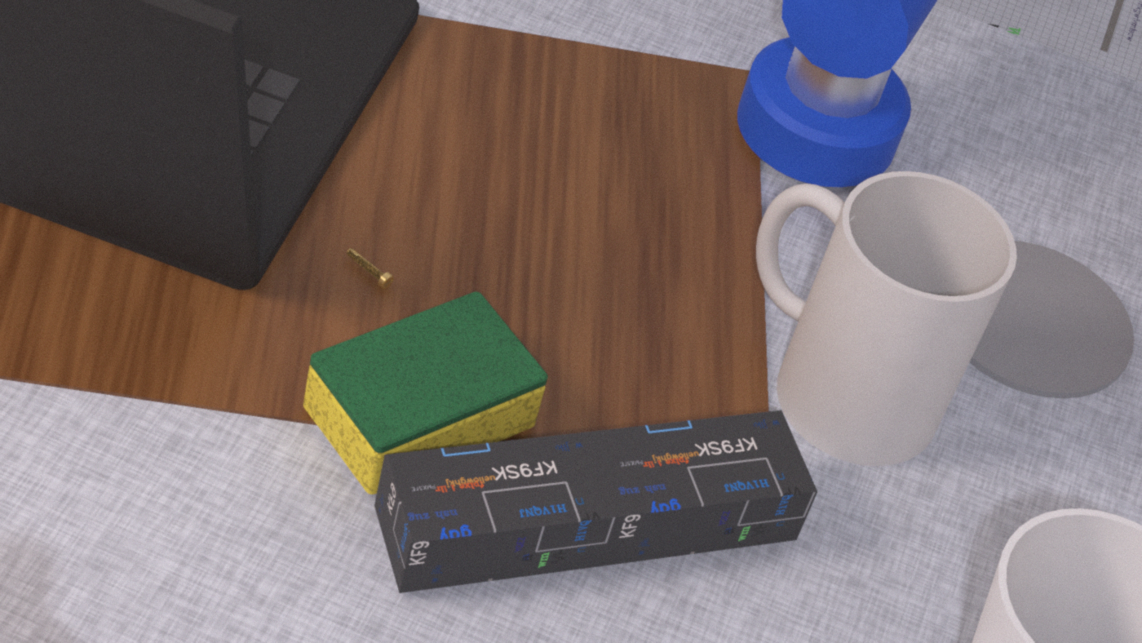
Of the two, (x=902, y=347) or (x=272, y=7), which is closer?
(x=902, y=347)

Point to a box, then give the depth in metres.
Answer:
(590, 499), 0.911 metres

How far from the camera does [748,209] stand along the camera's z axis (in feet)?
3.605

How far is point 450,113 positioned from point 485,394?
0.214m

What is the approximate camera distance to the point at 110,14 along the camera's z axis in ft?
2.730

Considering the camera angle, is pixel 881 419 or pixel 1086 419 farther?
pixel 1086 419

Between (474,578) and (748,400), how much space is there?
17.1 centimetres

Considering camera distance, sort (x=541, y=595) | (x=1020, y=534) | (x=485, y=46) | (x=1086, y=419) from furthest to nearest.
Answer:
(x=485, y=46)
(x=1086, y=419)
(x=541, y=595)
(x=1020, y=534)

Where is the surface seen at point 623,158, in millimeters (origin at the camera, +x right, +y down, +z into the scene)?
(26, -81, 1106)

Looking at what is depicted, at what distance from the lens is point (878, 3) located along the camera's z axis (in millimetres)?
1035

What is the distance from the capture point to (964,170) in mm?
1153

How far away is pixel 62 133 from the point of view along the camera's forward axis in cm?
92.8

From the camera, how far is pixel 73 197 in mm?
977

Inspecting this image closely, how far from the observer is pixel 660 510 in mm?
915

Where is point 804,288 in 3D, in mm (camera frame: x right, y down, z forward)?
(112, -16, 1072)

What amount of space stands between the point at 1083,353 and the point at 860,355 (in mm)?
168

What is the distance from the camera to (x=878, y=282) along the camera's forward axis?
3.045 ft

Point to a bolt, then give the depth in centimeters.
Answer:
[374, 271], 101.7 centimeters

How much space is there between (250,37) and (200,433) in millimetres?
241
